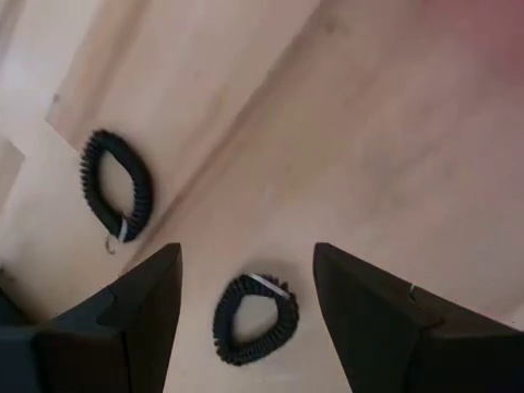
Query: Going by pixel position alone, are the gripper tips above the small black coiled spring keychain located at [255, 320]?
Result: Yes.
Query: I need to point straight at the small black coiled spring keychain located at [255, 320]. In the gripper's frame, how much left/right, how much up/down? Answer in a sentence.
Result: To center the small black coiled spring keychain located at [255, 320] on the tool axis, the gripper moves 0.9 cm right and 6.4 cm down.
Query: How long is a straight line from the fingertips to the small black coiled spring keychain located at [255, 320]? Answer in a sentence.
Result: Right now, the small black coiled spring keychain located at [255, 320] is 8.3 cm from the gripper tips.
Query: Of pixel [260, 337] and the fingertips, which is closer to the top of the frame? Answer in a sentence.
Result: The fingertips are closer to the top edge than pixel [260, 337].
